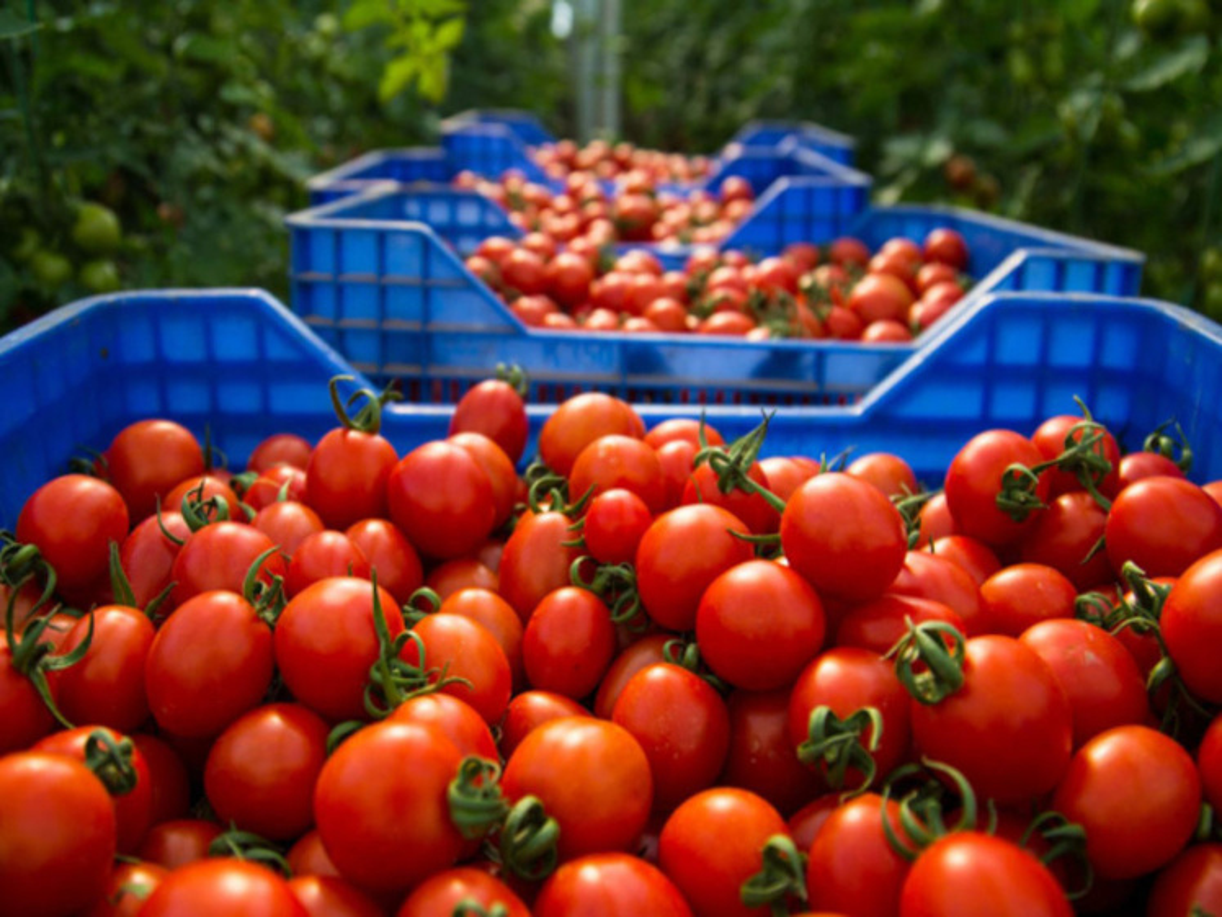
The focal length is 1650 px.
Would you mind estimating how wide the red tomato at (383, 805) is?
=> Best guess: 4.4cm.
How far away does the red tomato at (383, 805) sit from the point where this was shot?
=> Estimated at 42.8cm.
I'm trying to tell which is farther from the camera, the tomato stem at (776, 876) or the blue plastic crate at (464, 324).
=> The blue plastic crate is more distant.
